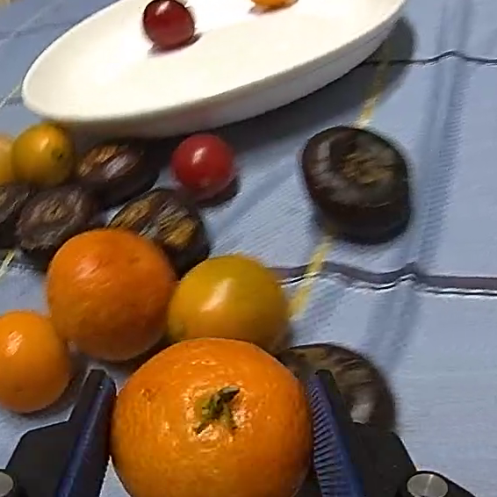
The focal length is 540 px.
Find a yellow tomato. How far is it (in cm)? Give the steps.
Pixel: (231, 297)
Edges: (173, 294), (287, 306)
Span in the image = √((287 − 173)² + (306 − 294)²) = 115 px
Physical span ≈ 3.5 cm
Distance from the camera = focal length × physical span ÷ span in the image = 540 × 3.5 ÷ 115 = 16.4 cm
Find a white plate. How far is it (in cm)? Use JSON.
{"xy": [99, 78], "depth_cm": 37.0}
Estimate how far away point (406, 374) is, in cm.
15.5
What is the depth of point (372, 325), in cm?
17.1
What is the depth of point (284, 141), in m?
0.260
